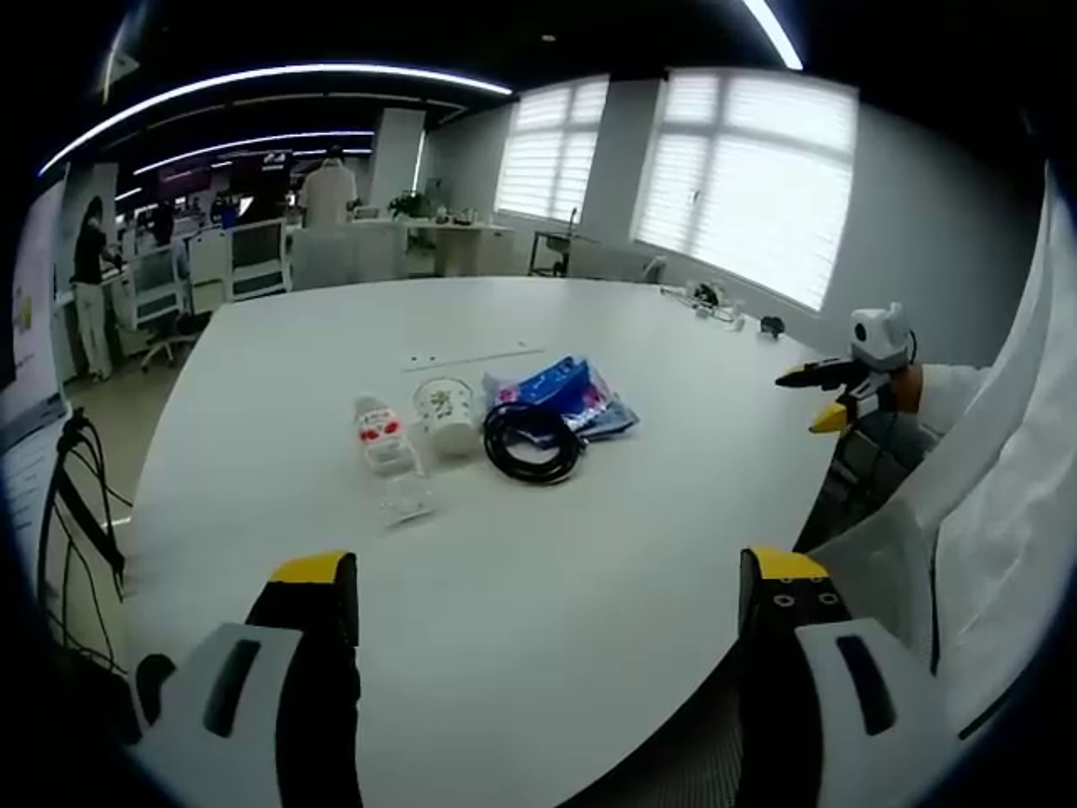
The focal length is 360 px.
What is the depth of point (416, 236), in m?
4.97
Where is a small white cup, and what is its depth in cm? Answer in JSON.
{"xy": [443, 399], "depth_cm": 39.4}
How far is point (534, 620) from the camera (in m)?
0.25
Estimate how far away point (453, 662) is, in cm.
20.1
